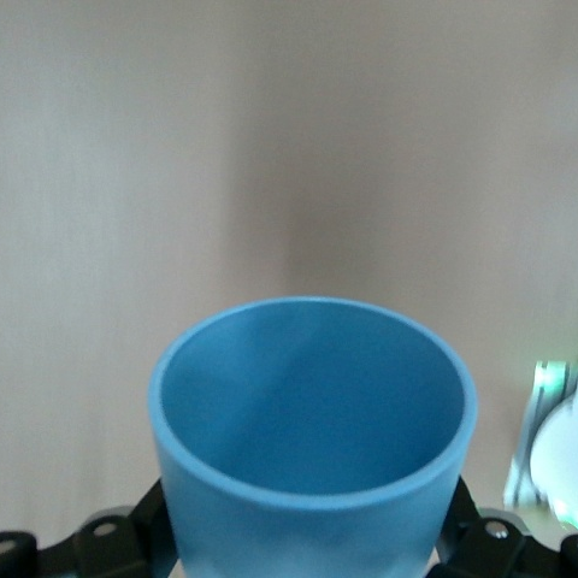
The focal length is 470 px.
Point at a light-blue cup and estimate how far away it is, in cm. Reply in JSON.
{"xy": [312, 418], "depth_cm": 21.2}
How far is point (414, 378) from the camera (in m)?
0.188
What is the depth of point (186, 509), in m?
0.111
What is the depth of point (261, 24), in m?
0.378
